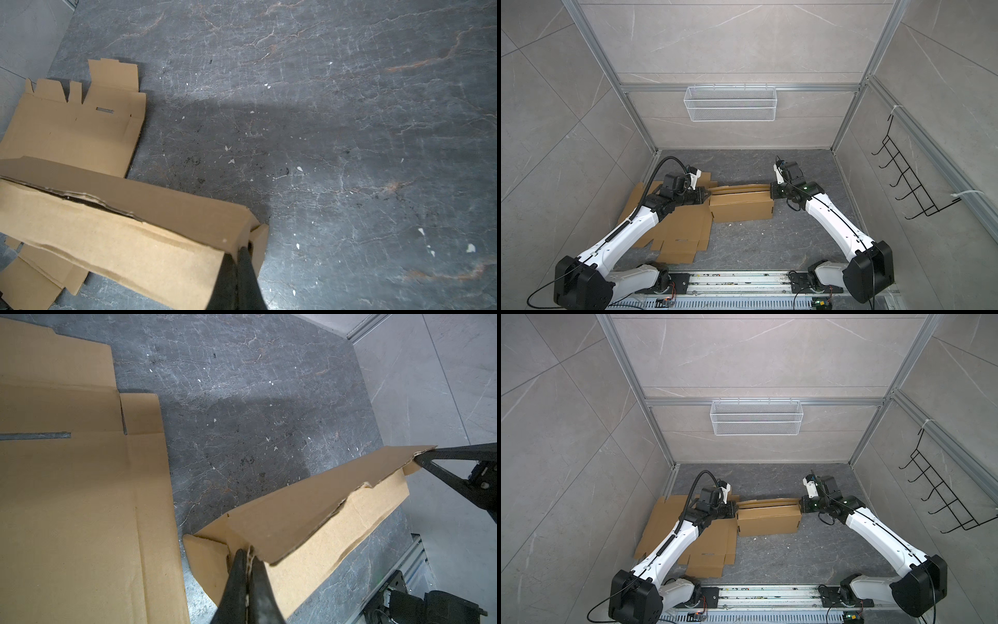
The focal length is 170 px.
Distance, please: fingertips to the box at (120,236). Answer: The box at (120,236) is located 8.9 centimeters from the end effector's fingertips.
